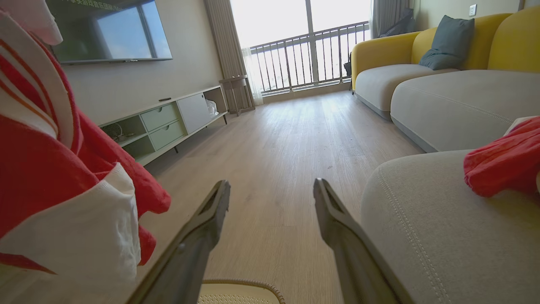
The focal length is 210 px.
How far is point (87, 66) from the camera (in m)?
1.478
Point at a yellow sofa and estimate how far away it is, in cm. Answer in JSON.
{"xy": [400, 55], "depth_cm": 227.4}
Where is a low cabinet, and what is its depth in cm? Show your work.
Pixel: (168, 122)
Opposite edges: (159, 103), (176, 146)
Apparent span = sqrt((176 - 159)^2 + (146 - 103)^2) = 46 px
Real span: about 37.0 cm
Distance from the camera = focal length * real span / apparent span = 210 * 37.0 / 46 = 168.9 cm
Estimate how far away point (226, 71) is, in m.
3.529
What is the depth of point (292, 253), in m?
0.726
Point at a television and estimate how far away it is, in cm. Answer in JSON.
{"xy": [109, 33], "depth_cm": 157.7}
